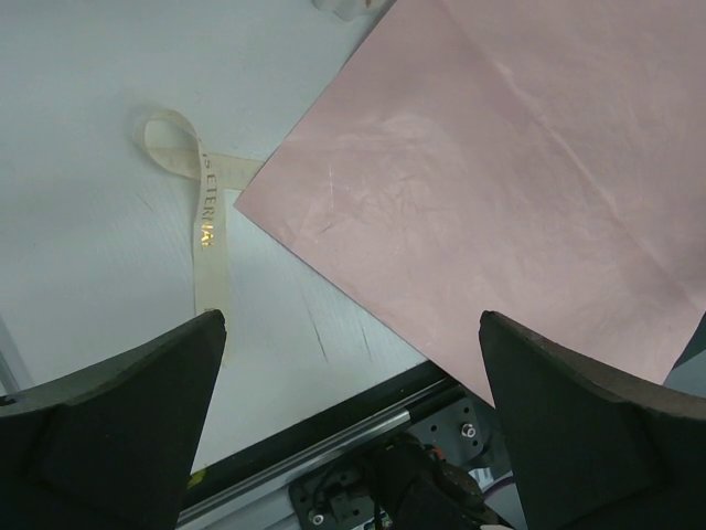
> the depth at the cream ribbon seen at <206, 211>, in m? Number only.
0.331
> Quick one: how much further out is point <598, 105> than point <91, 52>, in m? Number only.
0.164
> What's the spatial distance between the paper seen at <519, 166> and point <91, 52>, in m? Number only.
0.378
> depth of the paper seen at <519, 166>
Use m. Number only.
0.435
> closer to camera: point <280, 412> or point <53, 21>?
point <53, 21>
